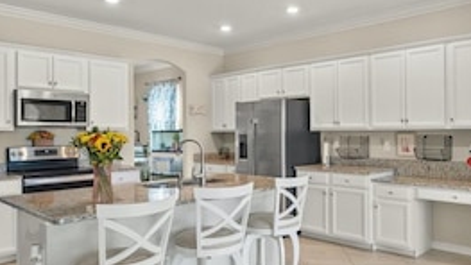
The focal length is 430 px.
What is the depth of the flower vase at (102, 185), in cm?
285.7
